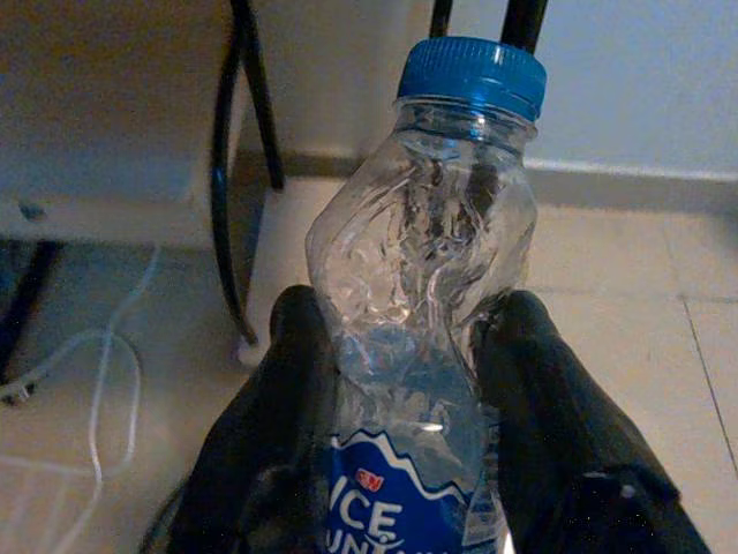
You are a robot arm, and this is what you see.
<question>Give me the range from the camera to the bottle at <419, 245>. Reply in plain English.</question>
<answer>8.4 centimeters from the camera.</answer>
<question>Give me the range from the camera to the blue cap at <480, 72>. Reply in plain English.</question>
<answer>7.4 centimeters from the camera.</answer>
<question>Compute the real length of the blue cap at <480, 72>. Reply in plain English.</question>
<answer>Around 2.5 centimeters, longest side.</answer>
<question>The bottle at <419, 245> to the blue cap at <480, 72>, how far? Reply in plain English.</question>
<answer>roughly 3.0 centimeters</answer>
